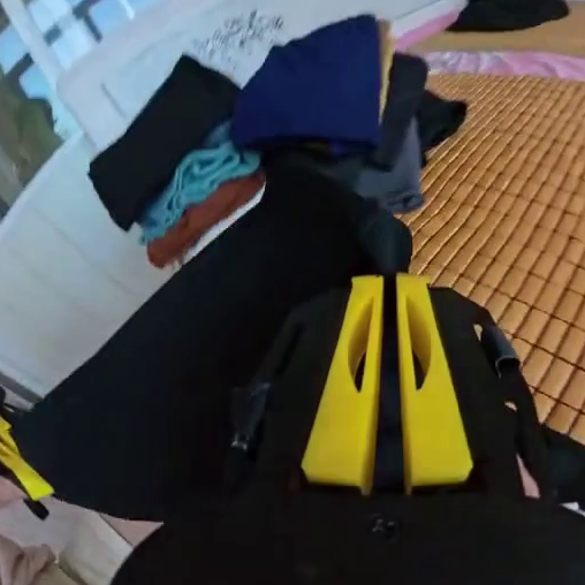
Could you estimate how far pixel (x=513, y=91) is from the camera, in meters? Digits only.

0.504

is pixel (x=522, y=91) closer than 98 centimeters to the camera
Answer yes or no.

yes

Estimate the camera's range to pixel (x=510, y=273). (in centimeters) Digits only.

32.4

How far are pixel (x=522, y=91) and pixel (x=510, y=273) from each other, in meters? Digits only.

0.498

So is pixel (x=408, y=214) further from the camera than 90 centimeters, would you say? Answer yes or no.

no

